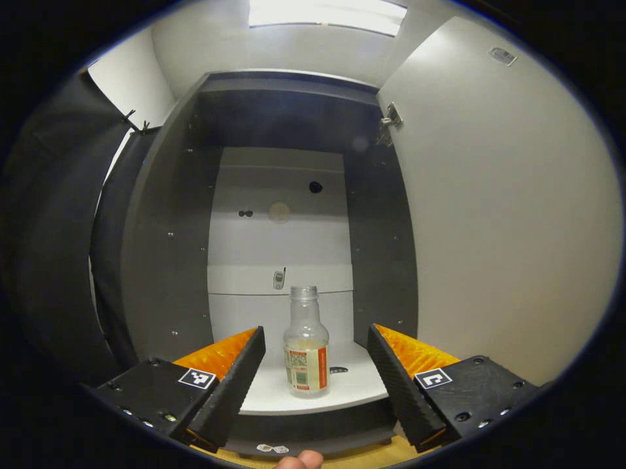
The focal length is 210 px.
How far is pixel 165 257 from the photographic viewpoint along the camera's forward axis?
0.752 ft

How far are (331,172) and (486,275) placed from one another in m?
0.448

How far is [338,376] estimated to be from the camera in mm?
275

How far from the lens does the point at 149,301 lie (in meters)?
0.175

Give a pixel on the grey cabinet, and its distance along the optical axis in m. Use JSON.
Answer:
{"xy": [167, 247], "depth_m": 0.239}

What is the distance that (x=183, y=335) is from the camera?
0.241 metres

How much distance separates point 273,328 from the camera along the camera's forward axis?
0.404m

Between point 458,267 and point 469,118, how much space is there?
0.181 m

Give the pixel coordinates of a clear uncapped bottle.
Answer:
(306, 343)

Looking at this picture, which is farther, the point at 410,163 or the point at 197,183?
the point at 197,183

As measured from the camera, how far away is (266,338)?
0.394 metres

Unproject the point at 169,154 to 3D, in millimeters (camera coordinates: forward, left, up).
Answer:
(216, 198, 125)

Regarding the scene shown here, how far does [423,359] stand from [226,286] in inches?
15.74

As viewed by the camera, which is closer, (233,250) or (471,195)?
(471,195)

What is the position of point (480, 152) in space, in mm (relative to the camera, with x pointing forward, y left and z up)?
(137, -160, 91)

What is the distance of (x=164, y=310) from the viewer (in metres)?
0.205

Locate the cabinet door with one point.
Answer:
(506, 215)

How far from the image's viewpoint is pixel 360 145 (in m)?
0.406

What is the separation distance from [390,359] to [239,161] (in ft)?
1.722

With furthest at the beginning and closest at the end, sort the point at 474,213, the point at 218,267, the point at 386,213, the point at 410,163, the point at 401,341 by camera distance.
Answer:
the point at 218,267, the point at 386,213, the point at 410,163, the point at 474,213, the point at 401,341
